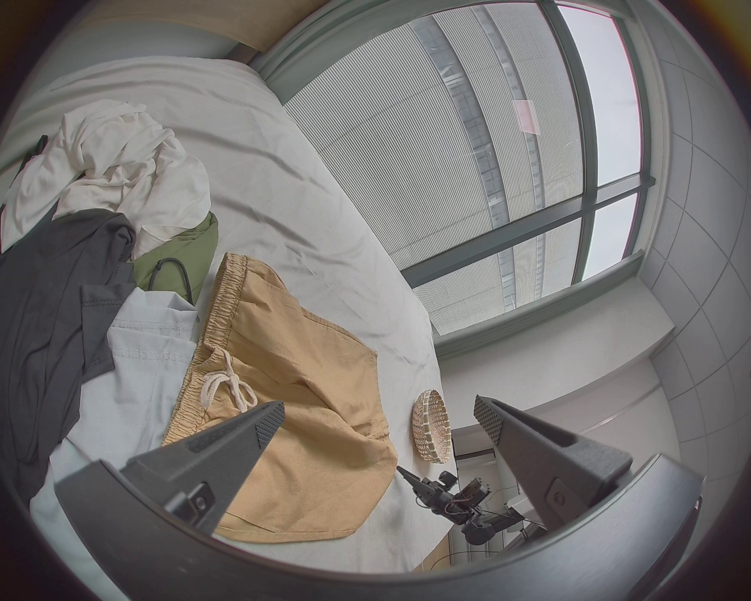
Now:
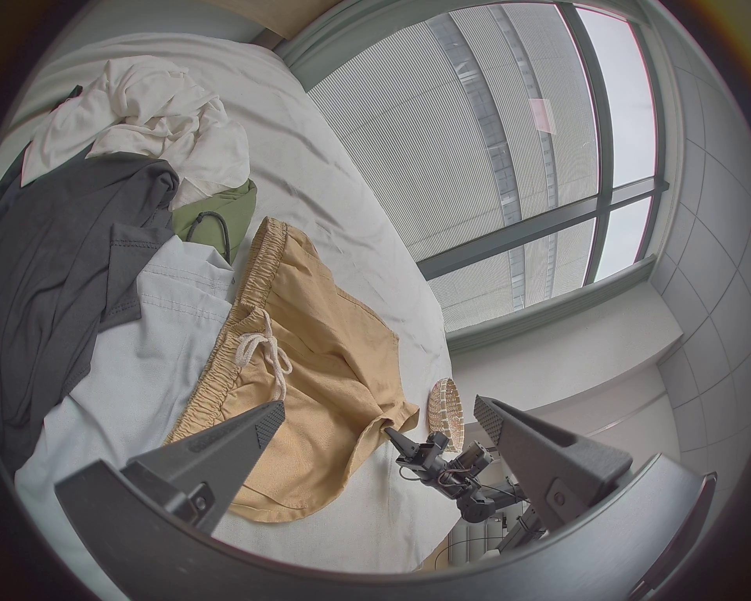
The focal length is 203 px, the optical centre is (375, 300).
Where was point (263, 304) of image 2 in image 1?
[225, 342]
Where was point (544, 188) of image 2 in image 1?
[531, 188]
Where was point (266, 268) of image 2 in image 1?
[225, 307]
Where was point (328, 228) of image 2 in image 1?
[299, 250]
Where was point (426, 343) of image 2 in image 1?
[410, 354]
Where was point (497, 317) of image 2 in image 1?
[485, 321]
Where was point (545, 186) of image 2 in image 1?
[531, 186]
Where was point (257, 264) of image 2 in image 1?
[217, 304]
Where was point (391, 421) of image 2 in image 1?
[366, 442]
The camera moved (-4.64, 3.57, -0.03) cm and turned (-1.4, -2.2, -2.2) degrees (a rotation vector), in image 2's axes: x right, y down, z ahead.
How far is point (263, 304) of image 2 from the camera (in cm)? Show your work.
Same point in image 1: (225, 342)
Lens distortion: too large to triangulate
Depth: about 22.1 cm
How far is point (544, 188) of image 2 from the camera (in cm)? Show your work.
Same point in image 1: (531, 188)
Lens distortion: too large to triangulate
Depth: about 101.8 cm
